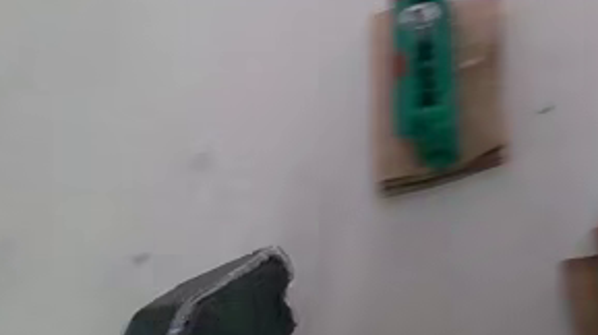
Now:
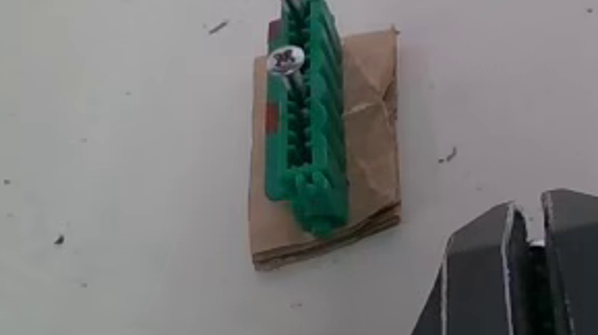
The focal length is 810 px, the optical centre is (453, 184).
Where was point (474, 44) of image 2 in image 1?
[568, 12]
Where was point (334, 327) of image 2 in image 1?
[450, 246]
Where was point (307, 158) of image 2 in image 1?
[432, 101]
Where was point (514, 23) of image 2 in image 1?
out of view
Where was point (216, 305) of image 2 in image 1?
[347, 223]
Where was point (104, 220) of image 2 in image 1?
[244, 148]
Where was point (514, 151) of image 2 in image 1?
out of view
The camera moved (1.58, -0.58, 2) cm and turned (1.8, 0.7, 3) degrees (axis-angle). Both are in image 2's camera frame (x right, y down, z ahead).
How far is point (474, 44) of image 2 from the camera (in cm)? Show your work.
Same point in image 1: (568, 12)
Lens distortion: small
Corrected for the turn = (568, 12) rotated by (-1.8, -0.7, -3) degrees = (549, 33)
Shift in x = 549 - 474 = 75 px
Pixels from centre = 549 - 453 = 96 px
Depth = (focal length * move right - pixels from centre * move ahead) / shift = (810 * 1.58 - 96 * 2) / 75 = (1279.8 - 192) / 75 = 1087.8 / 75 = 14.5 cm
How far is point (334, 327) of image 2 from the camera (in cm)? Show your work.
Same point in image 1: (450, 246)
Lens distortion: small
Corrected for the turn = (450, 246) rotated by (-1.8, -0.7, -3) degrees = (444, 272)
Shift in x = 444 - 334 = 110 px
Pixels from centre = 444 - 453 = -9 px
Depth = (focal length * move right - pixels from centre * move ahead) / shift = (810 * 1.58 - (-9) * 2) / 110 = (1279.8 - (-18)) / 110 = 1297.8 / 110 = 11.8 cm
